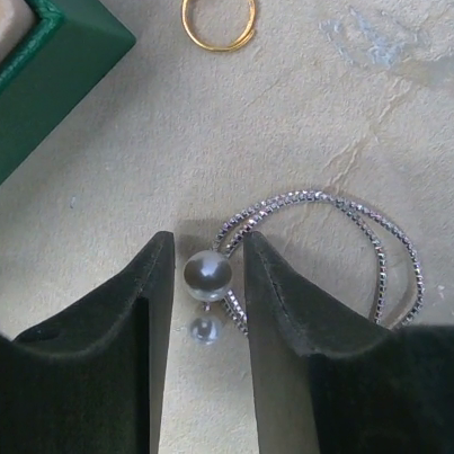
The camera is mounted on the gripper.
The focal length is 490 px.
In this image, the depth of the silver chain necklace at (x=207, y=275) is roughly 0.15 m.
